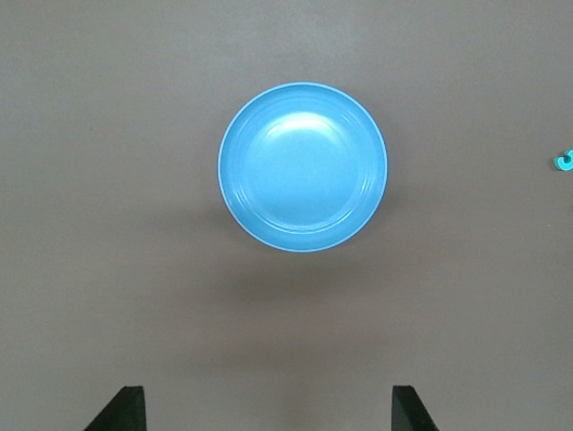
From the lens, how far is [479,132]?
0.50 m

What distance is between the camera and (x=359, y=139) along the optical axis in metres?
0.50

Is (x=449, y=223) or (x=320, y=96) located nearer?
(x=320, y=96)

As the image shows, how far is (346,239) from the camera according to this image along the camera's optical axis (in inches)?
19.94

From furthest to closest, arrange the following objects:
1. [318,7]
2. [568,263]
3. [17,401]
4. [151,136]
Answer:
[17,401] > [568,263] > [151,136] > [318,7]

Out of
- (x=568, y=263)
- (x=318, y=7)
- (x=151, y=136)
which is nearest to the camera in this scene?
(x=318, y=7)

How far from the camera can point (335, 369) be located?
0.58 metres

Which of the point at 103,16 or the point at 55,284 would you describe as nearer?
the point at 103,16

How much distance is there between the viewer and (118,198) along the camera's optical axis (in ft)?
1.72

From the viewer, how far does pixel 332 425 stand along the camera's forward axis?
0.60 meters

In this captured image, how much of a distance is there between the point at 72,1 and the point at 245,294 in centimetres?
39.2

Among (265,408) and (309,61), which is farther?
(265,408)

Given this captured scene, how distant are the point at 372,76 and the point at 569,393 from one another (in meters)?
0.53

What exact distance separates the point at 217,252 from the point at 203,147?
0.13m

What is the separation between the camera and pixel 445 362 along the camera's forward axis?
1.880 ft

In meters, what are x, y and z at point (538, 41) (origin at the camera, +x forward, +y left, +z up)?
(0.480, -0.290, 0.199)

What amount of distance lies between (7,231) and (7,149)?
102 millimetres

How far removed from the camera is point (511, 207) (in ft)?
1.72

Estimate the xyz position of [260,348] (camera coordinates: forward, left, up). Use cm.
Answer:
(56.9, 3.6, -18.2)

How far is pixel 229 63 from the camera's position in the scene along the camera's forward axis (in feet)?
1.60

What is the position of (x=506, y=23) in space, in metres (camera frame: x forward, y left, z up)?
(0.476, -0.249, 0.217)

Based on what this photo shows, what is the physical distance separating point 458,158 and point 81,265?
496 mm

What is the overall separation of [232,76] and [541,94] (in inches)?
14.32
